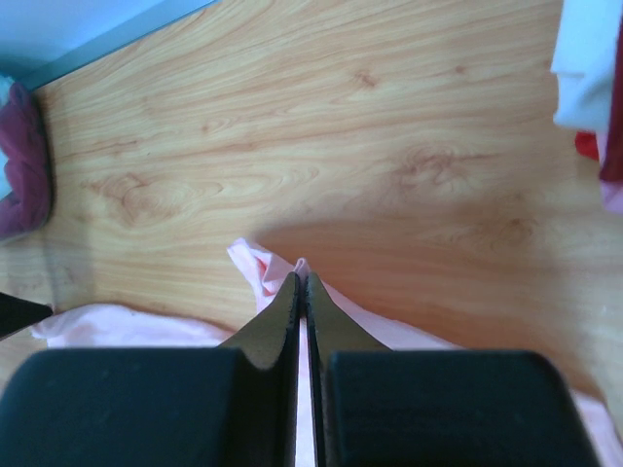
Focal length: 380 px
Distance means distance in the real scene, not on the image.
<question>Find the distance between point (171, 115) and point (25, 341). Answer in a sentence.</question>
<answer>The distance is about 464 mm.</answer>
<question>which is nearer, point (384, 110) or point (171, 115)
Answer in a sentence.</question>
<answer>Point (384, 110) is closer to the camera.</answer>
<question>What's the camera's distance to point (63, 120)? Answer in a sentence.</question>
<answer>The camera is 452 mm from point (63, 120).</answer>
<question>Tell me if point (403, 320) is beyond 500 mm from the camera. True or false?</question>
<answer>False</answer>
